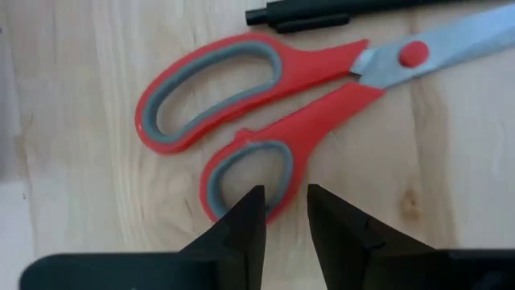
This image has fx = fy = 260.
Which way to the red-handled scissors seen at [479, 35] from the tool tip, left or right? Right
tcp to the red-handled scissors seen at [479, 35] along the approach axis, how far 0.011m
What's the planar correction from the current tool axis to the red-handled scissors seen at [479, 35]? 0.074m to the right and 0.062m up
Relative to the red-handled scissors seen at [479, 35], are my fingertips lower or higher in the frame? Lower
